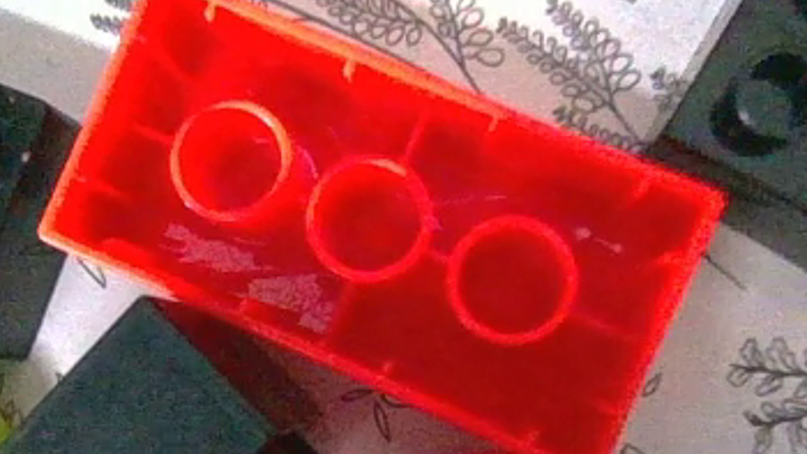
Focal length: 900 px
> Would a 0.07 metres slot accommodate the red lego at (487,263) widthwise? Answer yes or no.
yes
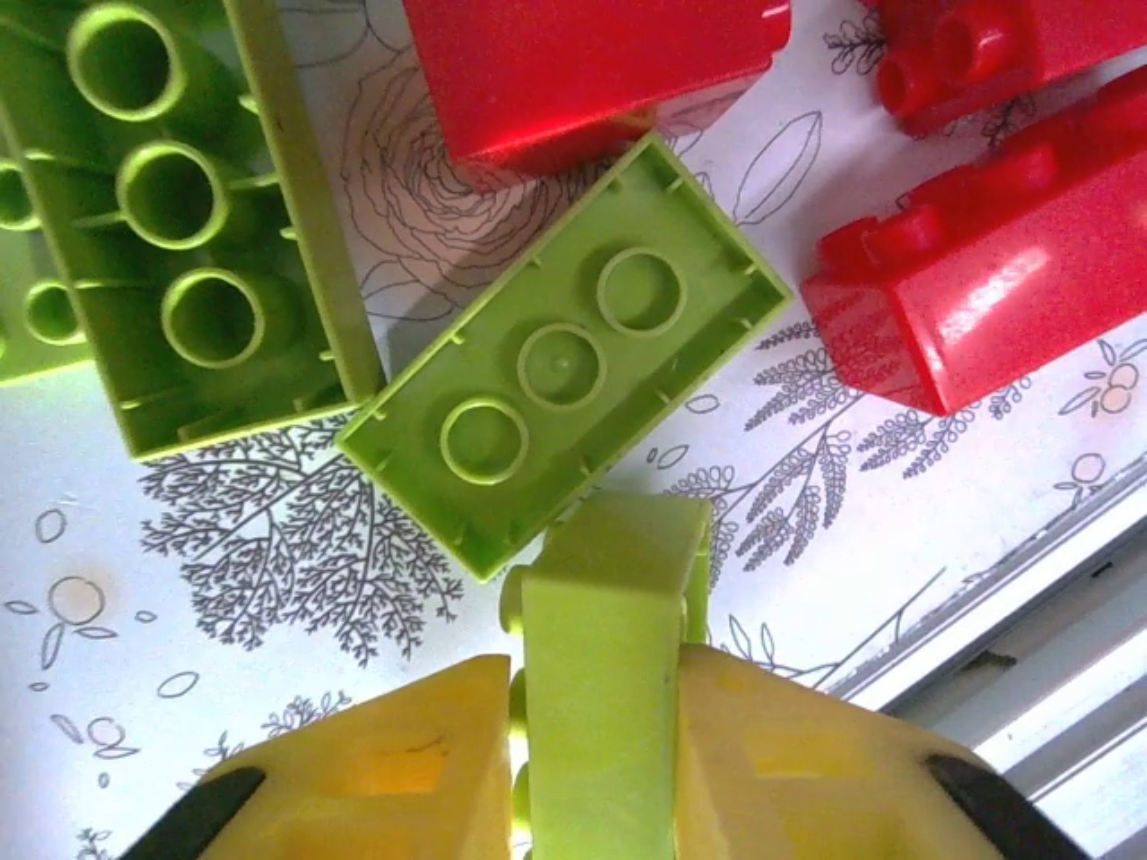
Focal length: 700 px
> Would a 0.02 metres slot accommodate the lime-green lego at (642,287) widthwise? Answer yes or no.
no
